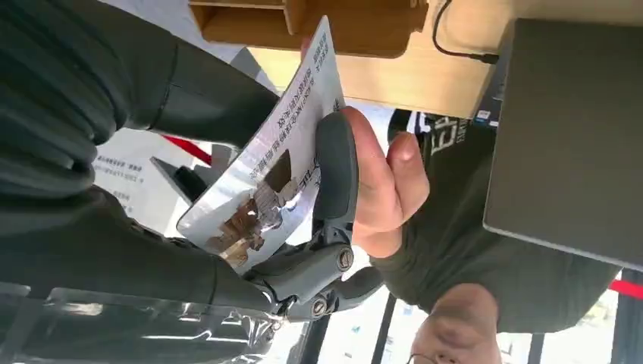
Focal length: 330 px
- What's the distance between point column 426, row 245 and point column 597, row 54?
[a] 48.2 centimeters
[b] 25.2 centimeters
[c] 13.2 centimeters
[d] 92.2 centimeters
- a
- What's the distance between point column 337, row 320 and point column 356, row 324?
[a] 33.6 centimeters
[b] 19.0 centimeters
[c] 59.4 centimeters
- b
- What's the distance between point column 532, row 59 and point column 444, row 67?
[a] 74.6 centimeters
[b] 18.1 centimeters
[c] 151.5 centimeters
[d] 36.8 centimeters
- b
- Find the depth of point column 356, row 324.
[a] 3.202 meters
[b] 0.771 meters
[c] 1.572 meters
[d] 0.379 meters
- a
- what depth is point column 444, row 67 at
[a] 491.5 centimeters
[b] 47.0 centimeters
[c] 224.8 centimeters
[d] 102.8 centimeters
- b
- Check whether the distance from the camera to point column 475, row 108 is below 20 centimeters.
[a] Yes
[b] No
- b
